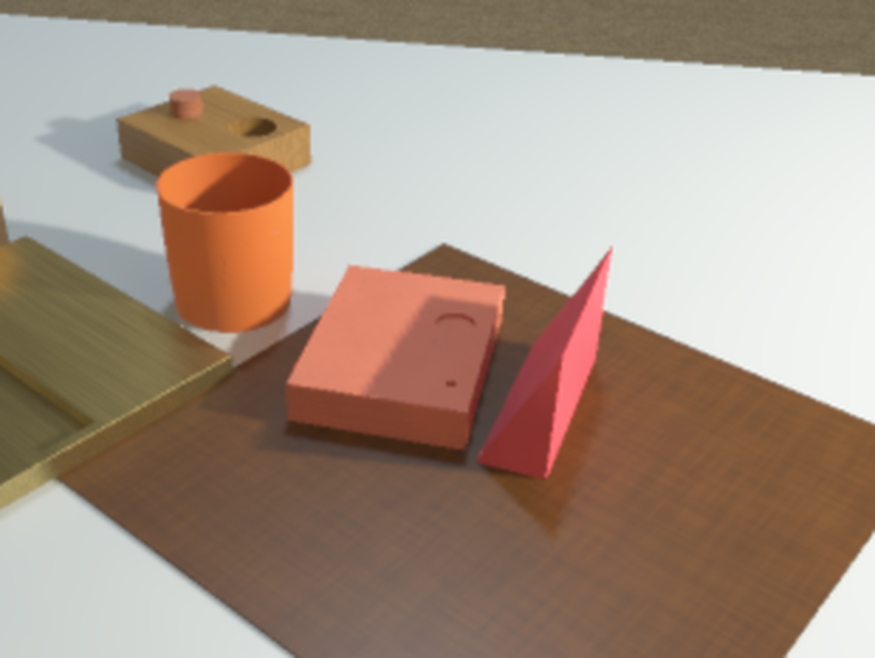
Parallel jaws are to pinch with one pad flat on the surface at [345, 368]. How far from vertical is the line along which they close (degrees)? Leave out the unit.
0
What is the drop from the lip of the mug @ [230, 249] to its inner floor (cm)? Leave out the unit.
7.8
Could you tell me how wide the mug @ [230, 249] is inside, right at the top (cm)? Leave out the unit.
7.7
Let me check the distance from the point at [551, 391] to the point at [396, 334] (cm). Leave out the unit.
12.0
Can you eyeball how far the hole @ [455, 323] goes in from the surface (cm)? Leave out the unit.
0.3
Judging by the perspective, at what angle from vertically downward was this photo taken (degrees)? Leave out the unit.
56
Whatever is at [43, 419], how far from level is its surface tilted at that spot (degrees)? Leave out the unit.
1
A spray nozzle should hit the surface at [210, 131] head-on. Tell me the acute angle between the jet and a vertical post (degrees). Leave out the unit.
1
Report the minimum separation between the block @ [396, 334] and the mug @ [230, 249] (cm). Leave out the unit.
3.2
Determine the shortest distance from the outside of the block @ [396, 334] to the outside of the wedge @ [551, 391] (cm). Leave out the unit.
0.8
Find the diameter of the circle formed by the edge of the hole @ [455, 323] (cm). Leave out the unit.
2.3
